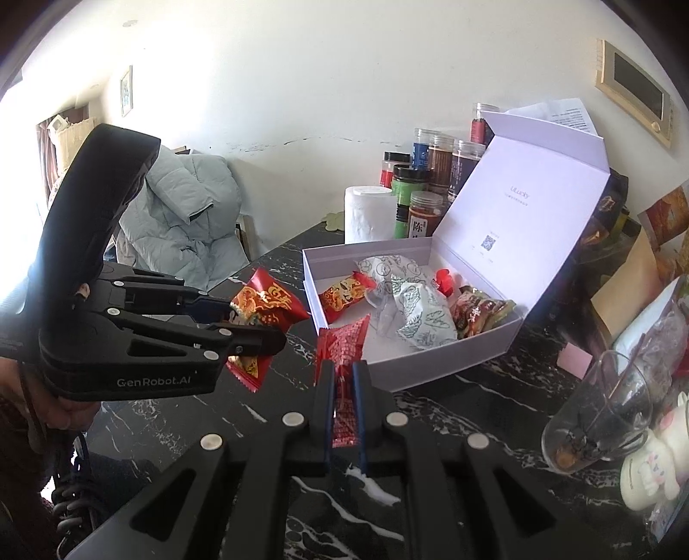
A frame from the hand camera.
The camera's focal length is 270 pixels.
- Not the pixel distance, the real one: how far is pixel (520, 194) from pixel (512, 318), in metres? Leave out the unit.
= 0.174
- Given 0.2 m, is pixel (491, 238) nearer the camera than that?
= Nope.
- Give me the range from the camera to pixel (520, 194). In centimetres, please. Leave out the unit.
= 28.4
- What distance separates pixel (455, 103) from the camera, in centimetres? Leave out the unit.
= 42.1
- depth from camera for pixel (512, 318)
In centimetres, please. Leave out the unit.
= 27.0
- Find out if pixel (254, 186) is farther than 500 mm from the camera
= Yep.
